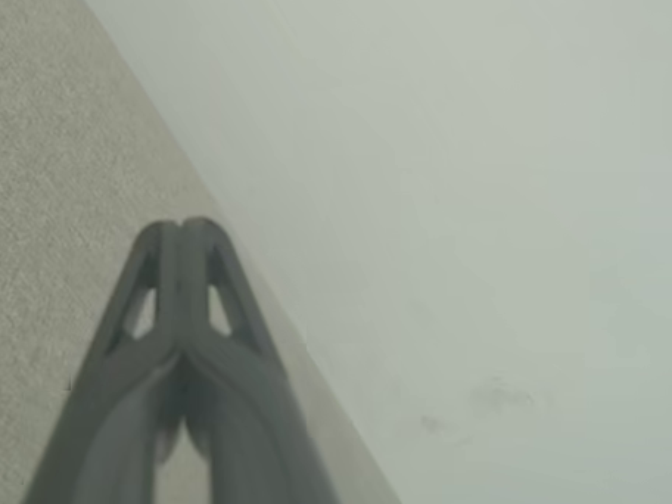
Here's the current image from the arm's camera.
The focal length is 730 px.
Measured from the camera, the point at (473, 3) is 621 mm away.
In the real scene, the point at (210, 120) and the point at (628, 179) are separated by 408 mm, point to point.
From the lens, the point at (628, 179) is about 750 mm away.
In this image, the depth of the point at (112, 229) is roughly 313 mm.
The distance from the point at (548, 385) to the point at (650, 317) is 141 mm.
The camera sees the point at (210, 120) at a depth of 673 mm.
